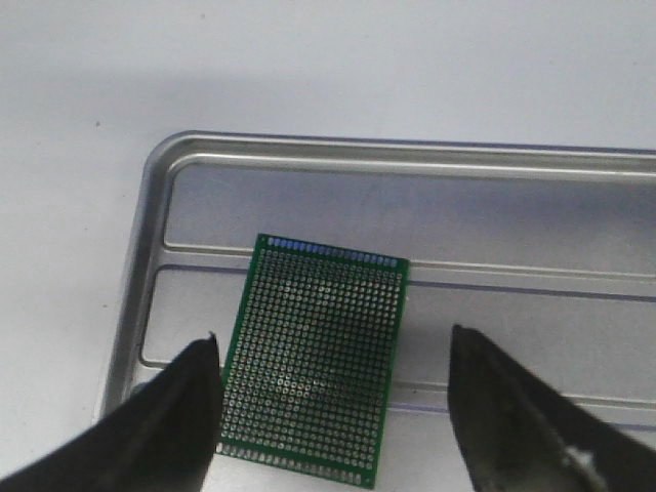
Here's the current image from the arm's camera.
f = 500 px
Of the spot at pixel 350,456 and the spot at pixel 349,215, the one sitting further away is the spot at pixel 349,215.
From where the picture was taken, the spot at pixel 46,320 is about 199 mm away.
The distance from the camera to the spot at pixel 482,260 is 194 mm.
The spot at pixel 46,320 lies at a distance from the spot at pixel 350,456 of about 127 mm.
The distance between the lens and the spot at pixel 473,440 is 101 mm.
distance from the spot at pixel 154,278 to the spot at pixel 316,315 is roughly 66 mm
The spot at pixel 316,315 sits 185 mm from the camera.
From the viewpoint of this photo, the spot at pixel 154,278 is 198 mm away.
